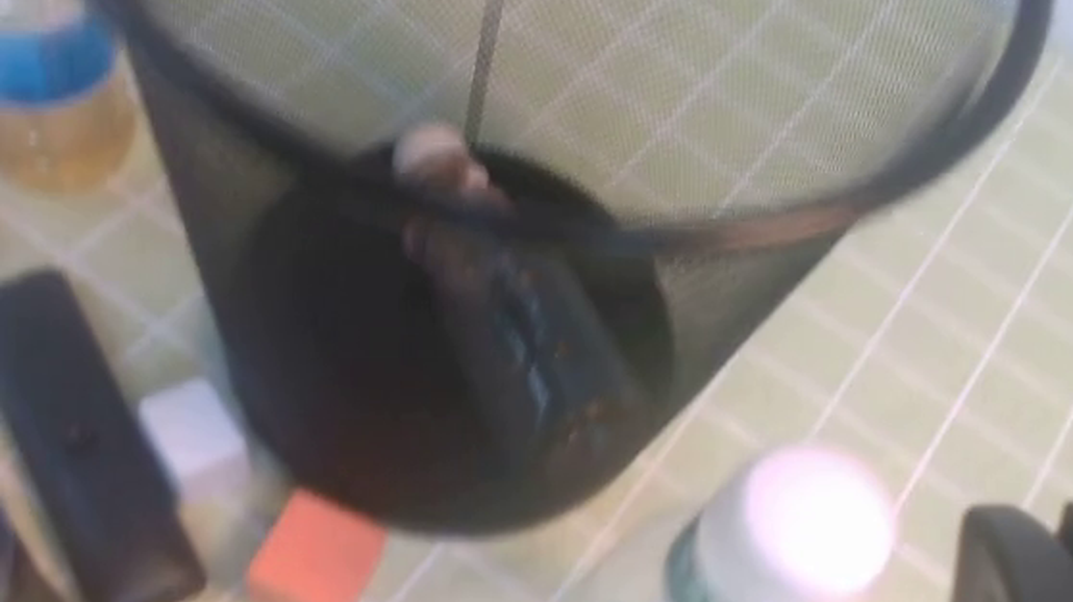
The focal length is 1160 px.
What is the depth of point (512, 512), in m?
0.449
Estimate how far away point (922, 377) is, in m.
0.543
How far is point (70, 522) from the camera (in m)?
0.410
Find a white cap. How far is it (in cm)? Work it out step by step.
Location: (797, 535)
Endpoints: (743, 474), (848, 599)
Span in pixels = √((848 − 743)² + (599 − 474)²) = 163 px
Actual span ≈ 3.6 cm
Distance from the camera = focal length × actual span / span in pixels = 1160 × 3.6 / 163 = 25.6 cm
